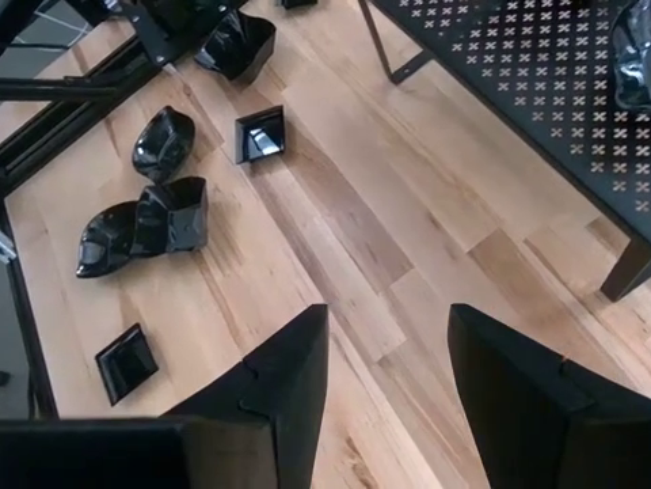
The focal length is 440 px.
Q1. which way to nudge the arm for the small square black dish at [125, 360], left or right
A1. left

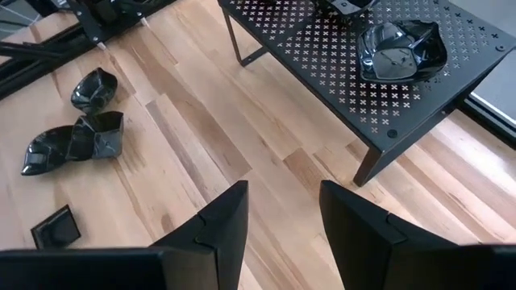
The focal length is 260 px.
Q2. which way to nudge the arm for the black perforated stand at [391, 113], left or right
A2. right

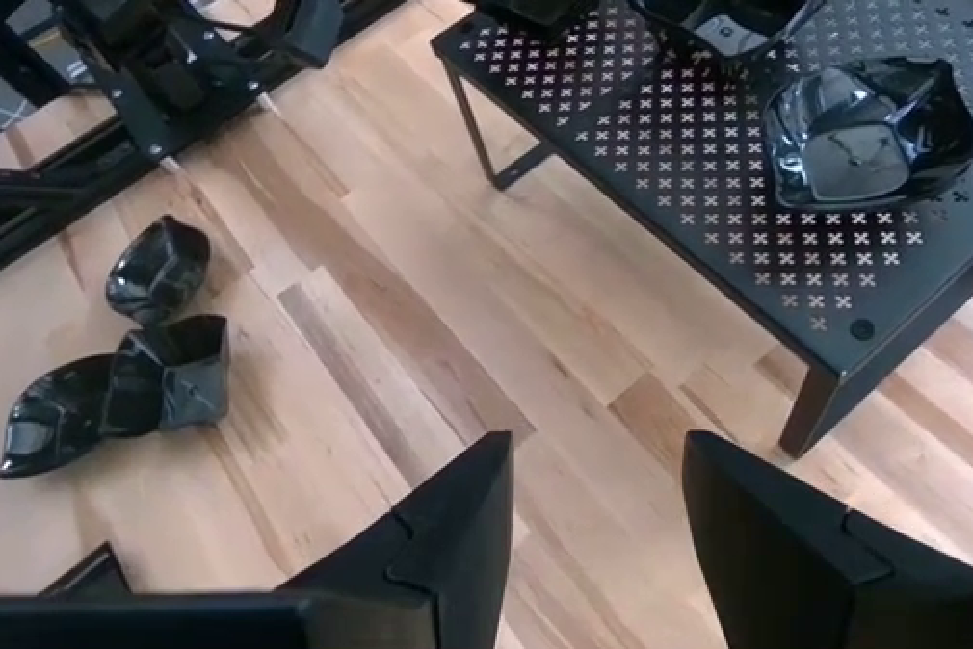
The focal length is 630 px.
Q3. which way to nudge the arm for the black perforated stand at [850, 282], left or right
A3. right

